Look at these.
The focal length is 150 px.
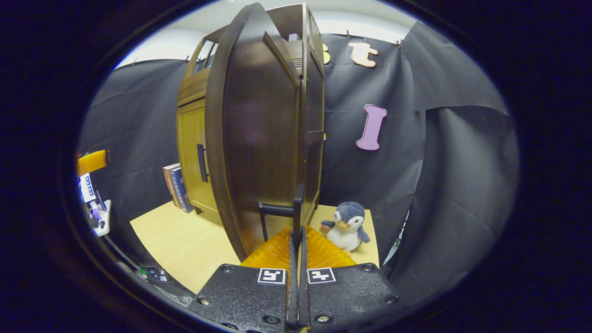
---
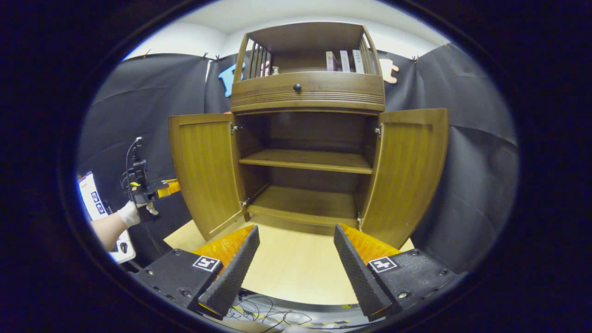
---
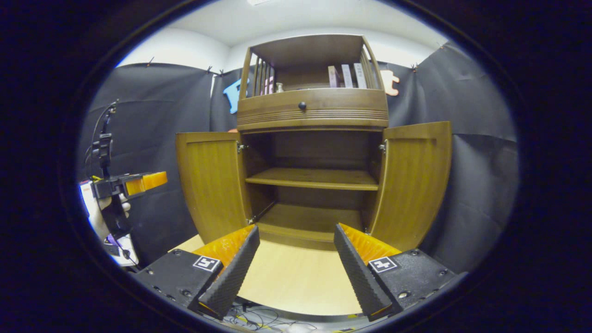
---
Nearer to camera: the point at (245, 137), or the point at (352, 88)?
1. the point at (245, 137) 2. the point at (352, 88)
2. the point at (352, 88)
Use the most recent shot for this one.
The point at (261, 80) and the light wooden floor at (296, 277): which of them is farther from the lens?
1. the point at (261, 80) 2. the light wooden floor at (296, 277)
1. the point at (261, 80)
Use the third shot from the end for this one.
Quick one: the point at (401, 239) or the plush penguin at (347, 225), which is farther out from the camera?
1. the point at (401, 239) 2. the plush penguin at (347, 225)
1. the point at (401, 239)
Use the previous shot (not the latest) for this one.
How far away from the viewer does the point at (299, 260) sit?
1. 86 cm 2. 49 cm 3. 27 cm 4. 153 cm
2. 49 cm
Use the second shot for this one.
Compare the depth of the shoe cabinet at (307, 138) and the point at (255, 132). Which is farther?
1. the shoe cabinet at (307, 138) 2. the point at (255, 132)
1. the shoe cabinet at (307, 138)
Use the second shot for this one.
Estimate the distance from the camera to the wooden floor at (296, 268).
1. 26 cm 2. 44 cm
2. 44 cm
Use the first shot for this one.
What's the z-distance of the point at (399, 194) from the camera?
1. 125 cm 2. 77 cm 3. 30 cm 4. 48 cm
2. 77 cm
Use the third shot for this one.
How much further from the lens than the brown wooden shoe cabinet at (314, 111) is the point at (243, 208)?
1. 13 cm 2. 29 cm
1. 13 cm
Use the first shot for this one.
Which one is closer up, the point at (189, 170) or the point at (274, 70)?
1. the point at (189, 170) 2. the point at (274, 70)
2. the point at (274, 70)
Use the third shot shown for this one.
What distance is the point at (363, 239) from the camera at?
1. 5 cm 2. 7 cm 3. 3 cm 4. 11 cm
4. 11 cm
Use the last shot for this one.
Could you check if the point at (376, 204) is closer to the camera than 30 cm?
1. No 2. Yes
1. No
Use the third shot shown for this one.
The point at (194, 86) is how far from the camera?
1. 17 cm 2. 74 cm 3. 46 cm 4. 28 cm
2. 74 cm
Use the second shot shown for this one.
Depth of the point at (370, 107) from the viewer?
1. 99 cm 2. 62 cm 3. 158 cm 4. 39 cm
4. 39 cm
